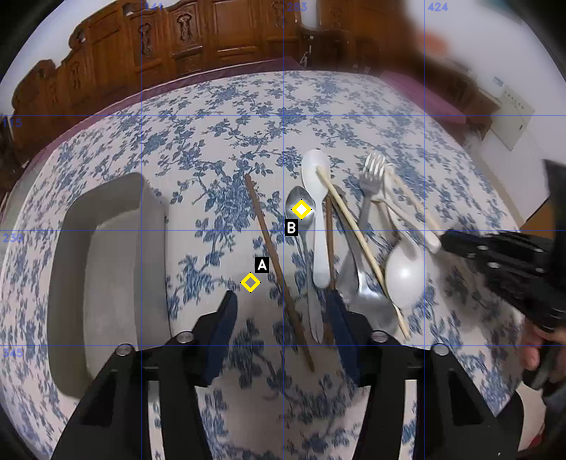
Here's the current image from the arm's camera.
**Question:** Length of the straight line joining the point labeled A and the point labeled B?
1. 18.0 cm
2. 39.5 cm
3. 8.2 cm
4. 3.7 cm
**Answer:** 3

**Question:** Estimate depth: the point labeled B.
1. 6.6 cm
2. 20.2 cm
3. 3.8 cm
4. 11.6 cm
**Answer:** 2

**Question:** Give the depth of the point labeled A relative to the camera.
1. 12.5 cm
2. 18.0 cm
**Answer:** 2

